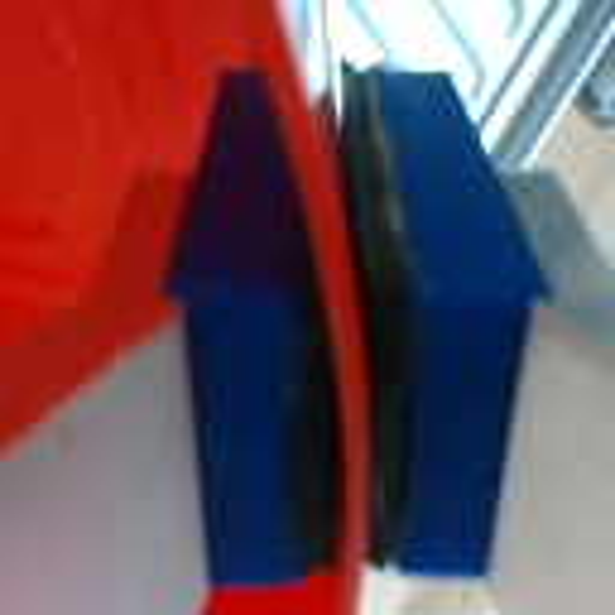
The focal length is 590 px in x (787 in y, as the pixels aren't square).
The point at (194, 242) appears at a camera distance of 7cm.
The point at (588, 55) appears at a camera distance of 24cm.
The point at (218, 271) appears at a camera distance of 6cm.
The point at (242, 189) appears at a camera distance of 7cm.
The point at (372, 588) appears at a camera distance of 42cm.
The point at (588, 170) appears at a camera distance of 36cm.
